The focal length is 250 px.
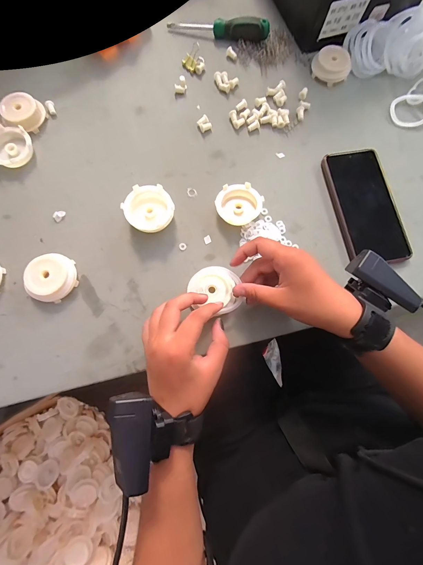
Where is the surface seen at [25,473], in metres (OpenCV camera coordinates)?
(-0.470, 0.481, 0.639)

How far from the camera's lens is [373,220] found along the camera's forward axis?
1.127 feet

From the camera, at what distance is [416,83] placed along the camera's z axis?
0.400 meters

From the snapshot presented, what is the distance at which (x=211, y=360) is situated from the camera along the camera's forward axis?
0.244 metres

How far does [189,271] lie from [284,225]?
0.144 meters

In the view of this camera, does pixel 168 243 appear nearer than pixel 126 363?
No

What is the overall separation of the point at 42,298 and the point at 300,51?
1.742ft

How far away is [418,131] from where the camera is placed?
0.386 metres

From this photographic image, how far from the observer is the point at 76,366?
0.297m

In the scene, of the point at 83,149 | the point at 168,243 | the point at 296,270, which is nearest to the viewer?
the point at 296,270

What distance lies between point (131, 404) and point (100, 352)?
0.386ft

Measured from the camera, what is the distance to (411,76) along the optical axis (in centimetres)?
40.7

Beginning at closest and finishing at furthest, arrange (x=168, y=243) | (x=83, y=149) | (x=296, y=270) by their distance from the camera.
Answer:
(x=296, y=270), (x=168, y=243), (x=83, y=149)

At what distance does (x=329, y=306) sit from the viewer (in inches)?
9.33

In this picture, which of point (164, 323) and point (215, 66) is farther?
point (215, 66)

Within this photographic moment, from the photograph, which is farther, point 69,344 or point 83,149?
point 83,149

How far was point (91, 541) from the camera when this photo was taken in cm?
57.8

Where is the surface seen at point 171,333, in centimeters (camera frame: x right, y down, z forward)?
(-3.8, 4.9, 23.9)

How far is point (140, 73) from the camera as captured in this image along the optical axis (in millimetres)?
392

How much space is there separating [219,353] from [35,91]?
458 millimetres

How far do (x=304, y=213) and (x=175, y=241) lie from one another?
0.593 feet

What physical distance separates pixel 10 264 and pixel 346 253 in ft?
1.416

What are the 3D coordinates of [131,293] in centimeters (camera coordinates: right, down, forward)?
(-10.0, 1.4, 31.6)
